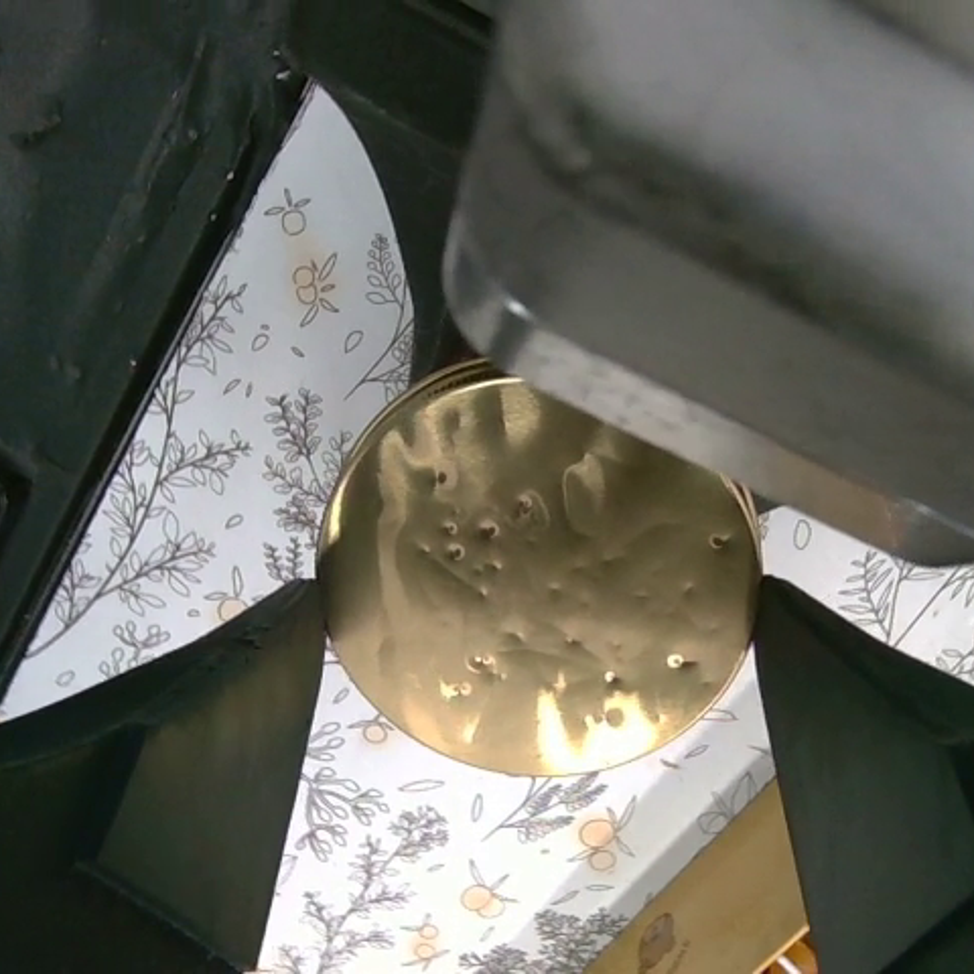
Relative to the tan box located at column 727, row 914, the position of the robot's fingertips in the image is higher.
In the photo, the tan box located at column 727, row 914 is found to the right of the gripper.
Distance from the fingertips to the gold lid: 0.006m.
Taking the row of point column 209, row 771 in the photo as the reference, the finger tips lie above it.
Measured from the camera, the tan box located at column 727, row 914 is 0.223m away.
